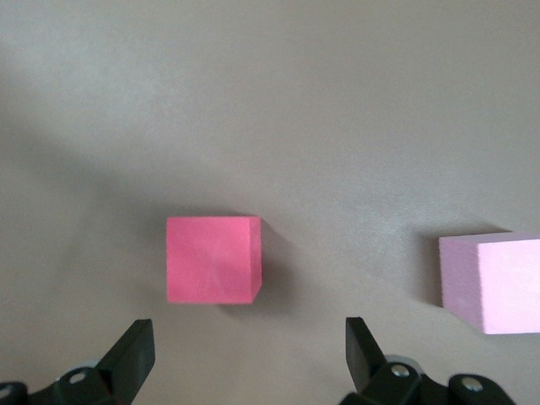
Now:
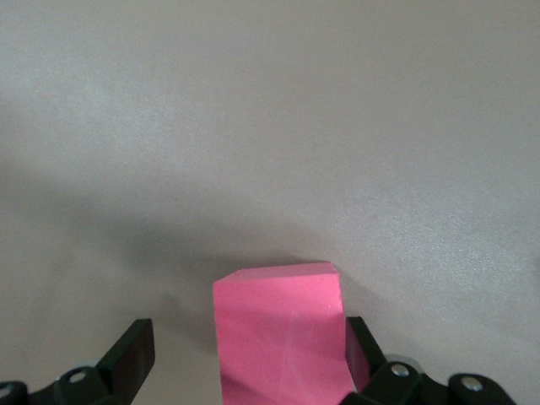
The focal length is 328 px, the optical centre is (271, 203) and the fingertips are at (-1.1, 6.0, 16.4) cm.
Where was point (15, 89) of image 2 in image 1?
[28, 61]
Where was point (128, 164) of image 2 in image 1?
[116, 131]
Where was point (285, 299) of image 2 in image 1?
[217, 238]
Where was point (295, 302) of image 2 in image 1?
[224, 241]
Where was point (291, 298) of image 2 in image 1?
[221, 238]
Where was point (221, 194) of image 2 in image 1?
[185, 160]
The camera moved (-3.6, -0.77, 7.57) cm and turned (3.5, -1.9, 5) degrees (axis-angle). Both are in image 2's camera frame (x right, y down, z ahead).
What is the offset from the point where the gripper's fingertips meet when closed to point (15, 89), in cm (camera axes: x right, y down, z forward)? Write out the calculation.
In image 1: (28, 61)
Lens distortion: small
Corrected for the turn = (28, 61) rotated by (-3.5, 1.9, -5) degrees = (39, 107)
Parallax in x = 39 − 15 = 24 px
Pixels from centre = 39 − 271 = -232 px
Depth = (focal length × move right − pixels from centre × move ahead) ÷ parallax = (328 × (-3.6) − (-232) × 7.57) ÷ 24 = (-1180.8 − (-1756.24)) ÷ 24 = 575.44 ÷ 24 = 24.0 cm
Right of the camera ≈ -19.0 cm
Down from the camera ≈ -8.5 cm
From the fingertips = (right, down, depth) − fingertips = (-19.0, -8.5, 24.0) − (-1.1, 6.0, 16.4) = (-17.9, -14.5, 7.6) cm
Between the fingers? no
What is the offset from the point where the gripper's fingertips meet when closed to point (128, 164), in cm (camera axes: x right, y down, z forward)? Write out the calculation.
In image 1: (116, 131)
Lens distortion: small
Corrected for the turn = (116, 131) rotated by (-3.5, 1.9, -5) degrees = (126, 166)
Parallax in x = 126 − 128 = -2 px, too small to triangulate
Depth ≈ 22.8 cm
Right of the camera = (x − centre x) × depth ÷ focal length = (128 − 271) × 22.8 ÷ 328 = -9.9 cm
Down from the camera = (y − centre y) × depth ÷ focal length = (164 − 203) × 22.8 ÷ 328 = -2.7 cm
From the fingertips = (right, down, depth) − fingertips = (-9.9, -2.7, 22.8) − (-1.1, 6.0, 16.4) = (-8.8, -8.7, 6.4) cm
Between the fingers? no
